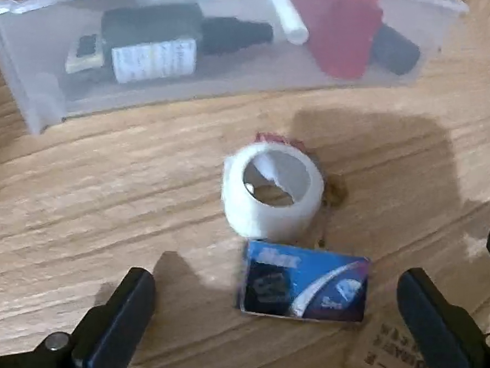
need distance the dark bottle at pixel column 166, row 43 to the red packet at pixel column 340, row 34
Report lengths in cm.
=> Roughly 9.0cm
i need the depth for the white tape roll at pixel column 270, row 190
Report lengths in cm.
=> Roughly 15.5cm
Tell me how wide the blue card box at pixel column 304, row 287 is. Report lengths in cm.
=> Roughly 2.6cm
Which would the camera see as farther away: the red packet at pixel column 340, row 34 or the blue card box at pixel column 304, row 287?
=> The red packet
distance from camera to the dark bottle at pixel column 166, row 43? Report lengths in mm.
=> Roughly 141mm
